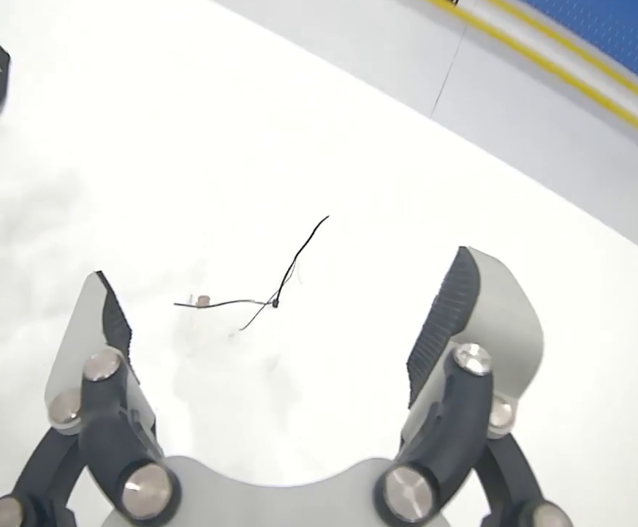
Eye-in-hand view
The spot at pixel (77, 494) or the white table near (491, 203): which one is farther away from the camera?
The white table near (491, 203)
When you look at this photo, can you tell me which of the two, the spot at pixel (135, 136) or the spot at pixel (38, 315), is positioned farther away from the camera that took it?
The spot at pixel (135, 136)
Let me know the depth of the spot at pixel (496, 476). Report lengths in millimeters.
84 mm
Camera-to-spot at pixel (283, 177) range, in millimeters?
377 mm
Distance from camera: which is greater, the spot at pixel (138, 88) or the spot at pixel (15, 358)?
The spot at pixel (138, 88)
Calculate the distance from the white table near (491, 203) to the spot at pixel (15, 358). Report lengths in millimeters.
514 mm
